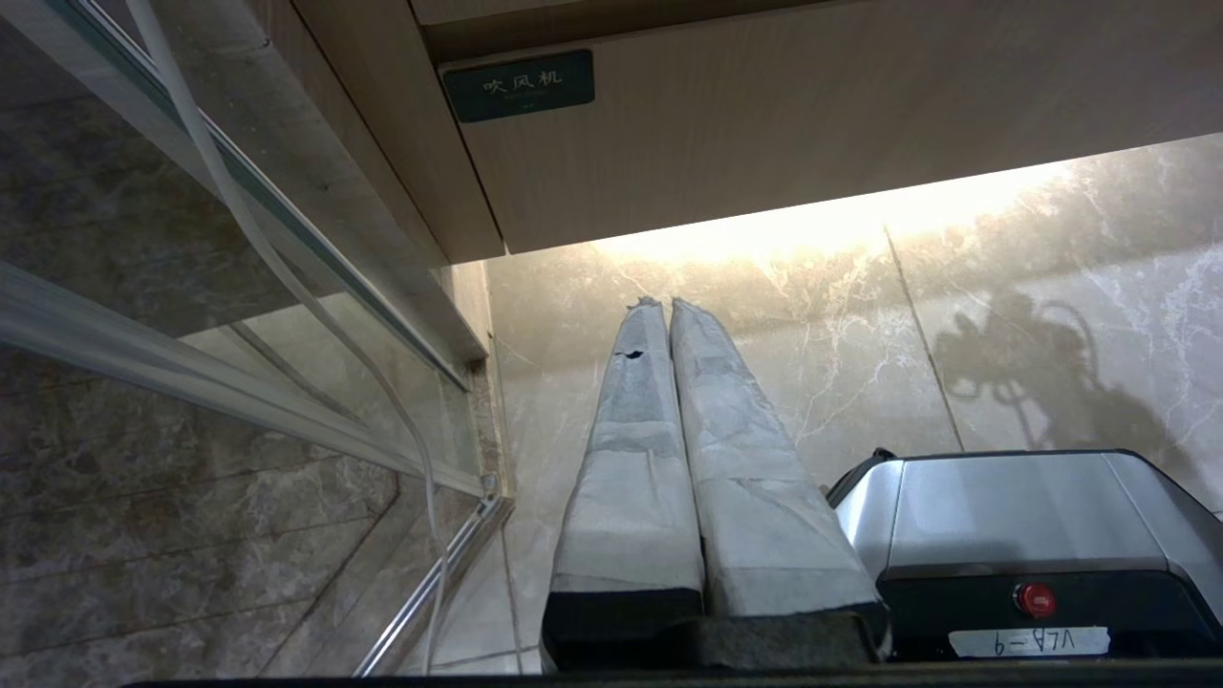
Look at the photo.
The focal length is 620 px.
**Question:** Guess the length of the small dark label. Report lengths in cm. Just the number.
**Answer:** 9.0

